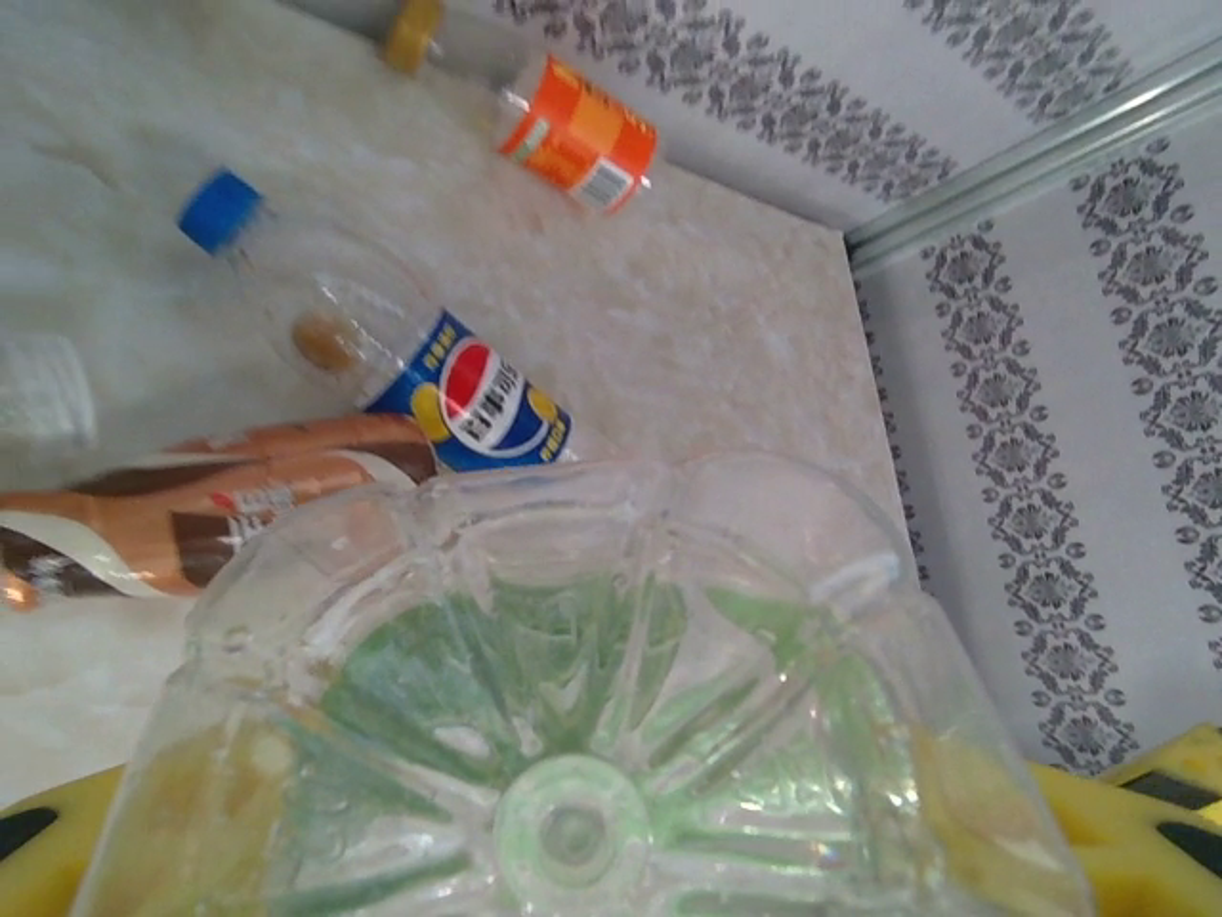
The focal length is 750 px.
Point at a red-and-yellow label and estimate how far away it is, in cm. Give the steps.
Pixel: (579, 138)
Opposite edges: (530, 106), (644, 177)
Span in pixels = √((644 - 530)² + (177 - 106)²) = 134 px
Real span ≈ 7.4 cm
Distance = focal length · real span / span in pixels = 750 · 7.4 / 134 = 41.4 cm
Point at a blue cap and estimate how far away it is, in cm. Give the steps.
Pixel: (222, 205)
Opposite edges: (193, 241), (243, 181)
Span in pixels = √((243 - 193)² + (241 - 181)²) = 78 px
Real span ≈ 2.9 cm
Distance = focal length · real span / span in pixels = 750 · 2.9 / 78 = 27.9 cm
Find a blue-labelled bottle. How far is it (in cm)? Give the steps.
Pixel: (350, 316)
Opposite edges: (193, 197), (546, 462)
Span in pixels = √((546 - 193)² + (462 - 197)²) = 441 px
Real span ≈ 16.8 cm
Distance = focal length · real span / span in pixels = 750 · 16.8 / 441 = 28.6 cm
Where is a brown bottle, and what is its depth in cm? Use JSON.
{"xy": [149, 530], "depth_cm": 23.3}
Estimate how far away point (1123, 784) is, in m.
0.165
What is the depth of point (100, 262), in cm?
28.5
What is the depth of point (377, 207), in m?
0.373
